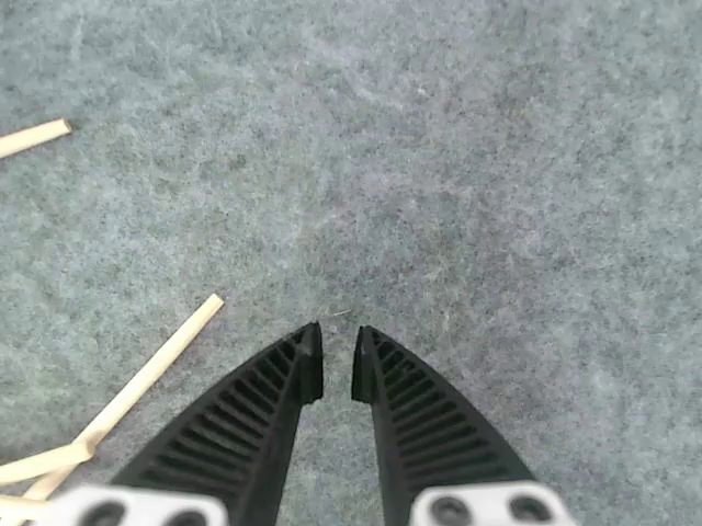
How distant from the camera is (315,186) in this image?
15.4 centimetres

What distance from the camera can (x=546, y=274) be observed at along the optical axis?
0.491 feet

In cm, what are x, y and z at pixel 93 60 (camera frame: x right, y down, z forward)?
(-8.0, -6.2, 15.9)

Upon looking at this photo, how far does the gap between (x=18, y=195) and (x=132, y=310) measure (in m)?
0.052

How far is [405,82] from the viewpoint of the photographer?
15.7cm

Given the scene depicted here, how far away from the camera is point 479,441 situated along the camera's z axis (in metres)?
0.091

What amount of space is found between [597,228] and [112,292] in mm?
148

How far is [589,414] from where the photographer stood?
0.475 ft

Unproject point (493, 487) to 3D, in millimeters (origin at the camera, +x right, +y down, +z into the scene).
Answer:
(23, 35, 77)

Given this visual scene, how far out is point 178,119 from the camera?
157 mm

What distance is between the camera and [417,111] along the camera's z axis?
0.156 m

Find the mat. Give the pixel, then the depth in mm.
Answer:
[495, 164], 154 mm

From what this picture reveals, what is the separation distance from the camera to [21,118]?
0.158m

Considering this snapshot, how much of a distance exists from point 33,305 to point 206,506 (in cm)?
11.2

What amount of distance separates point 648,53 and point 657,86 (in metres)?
0.011
